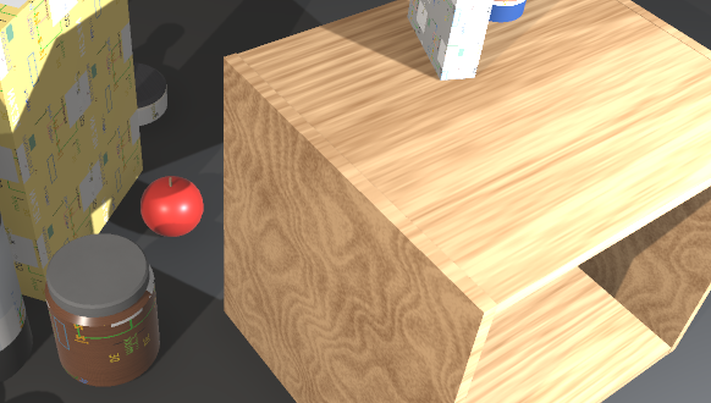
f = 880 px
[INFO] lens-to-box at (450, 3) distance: 600 mm.
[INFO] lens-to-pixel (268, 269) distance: 704 mm.
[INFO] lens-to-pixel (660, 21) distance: 722 mm.
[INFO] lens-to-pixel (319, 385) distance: 708 mm.
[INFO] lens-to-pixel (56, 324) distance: 706 mm.
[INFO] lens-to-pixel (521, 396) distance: 780 mm.
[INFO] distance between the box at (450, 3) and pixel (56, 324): 397 mm.
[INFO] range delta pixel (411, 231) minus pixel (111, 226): -365 mm.
